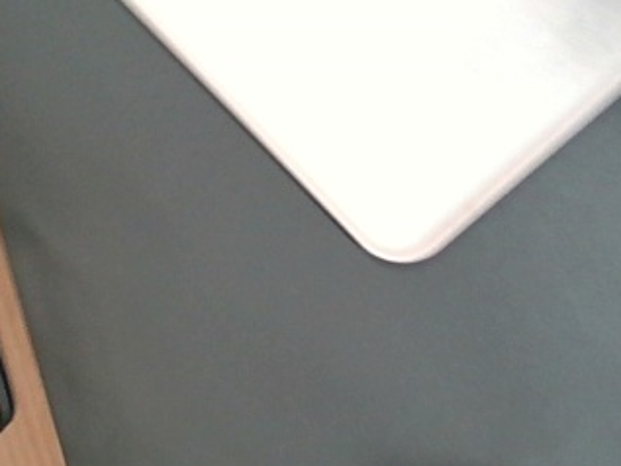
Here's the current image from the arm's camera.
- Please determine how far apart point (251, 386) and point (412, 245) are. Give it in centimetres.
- I'd say 15.0 centimetres.
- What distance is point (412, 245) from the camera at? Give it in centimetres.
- The depth is 51.6 centimetres.
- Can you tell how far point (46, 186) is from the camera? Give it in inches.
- 19.8 inches, roughly.
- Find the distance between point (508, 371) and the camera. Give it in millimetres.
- I'd say 538 millimetres.
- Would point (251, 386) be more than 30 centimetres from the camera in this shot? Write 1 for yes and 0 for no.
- 1
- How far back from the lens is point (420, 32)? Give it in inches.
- Somewhere near 19.4 inches.
